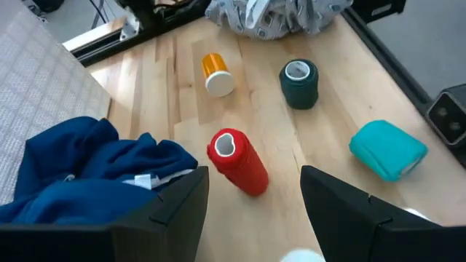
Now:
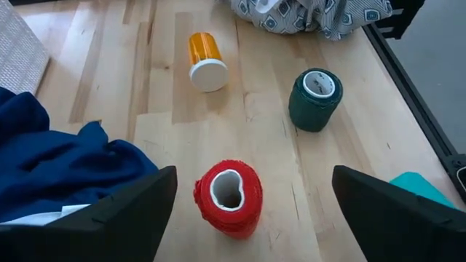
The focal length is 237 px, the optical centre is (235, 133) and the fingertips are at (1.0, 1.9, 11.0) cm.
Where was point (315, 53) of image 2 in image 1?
[303, 47]
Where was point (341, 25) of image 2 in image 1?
[316, 21]
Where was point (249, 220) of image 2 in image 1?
[241, 161]
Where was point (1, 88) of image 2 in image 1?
[90, 118]
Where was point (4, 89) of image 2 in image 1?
[92, 118]
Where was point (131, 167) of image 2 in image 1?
[173, 154]
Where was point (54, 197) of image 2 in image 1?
[128, 173]
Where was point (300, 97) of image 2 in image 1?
[286, 83]
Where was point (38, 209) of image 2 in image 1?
[121, 179]
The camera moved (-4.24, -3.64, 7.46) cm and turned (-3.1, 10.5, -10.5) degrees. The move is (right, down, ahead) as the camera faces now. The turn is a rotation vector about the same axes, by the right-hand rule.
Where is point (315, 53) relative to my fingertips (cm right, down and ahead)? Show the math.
Same point in image 1: (303, 47)
Lens distortion: small
Without the rotation = (303, 47) rotated by (3.1, -10.5, 10.5) degrees = (274, 46)
Parallax in x = 274 - 315 = -41 px
Pixels from centre = 274 - 235 = 39 px
Depth = (focal length × move right - pixels from centre × move ahead) / parallax = (237 × (-4.24) - 39 × 7.46) / (-41) = (-1004.88 - 290.94) / (-41) = -1295.82 / (-41) = 31.6 cm
Right of the camera ≈ 10.8 cm
Down from the camera ≈ -10.7 cm
Offset = (right, down, depth) - fingertips = (10.8, -10.7, 31.6) - (1.0, 1.9, 11.0) = (9.8, -12.6, 20.6) cm
Is that point where the fingertips would close? no
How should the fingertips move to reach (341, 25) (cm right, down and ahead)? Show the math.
Same point in image 1: (316, 21)
Lens distortion: small
Without the rotation = (316, 21) rotated by (3.1, -10.5, 10.5) degrees = (291, 24)
Parallax in x = 291 - 341 = -50 px
Pixels from centre = 291 - 235 = 56 px
Depth = (focal length × move right - pixels from centre × move ahead) / parallax = (237 × (-4.24) - 56 × 7.46) / (-50) = (-1004.88 - 417.76) / (-50) = -1422.64 / (-50) = 28.5 cm
Right of the camera ≈ 13.0 cm
Down from the camera ≈ -13.0 cm
Offset = (right, down, depth) - fingertips = (13.0, -13.0, 28.5) - (1.0, 1.9, 11.0) = (12.0, -14.9, 17.5) cm
Is that point where the fingertips would close? no
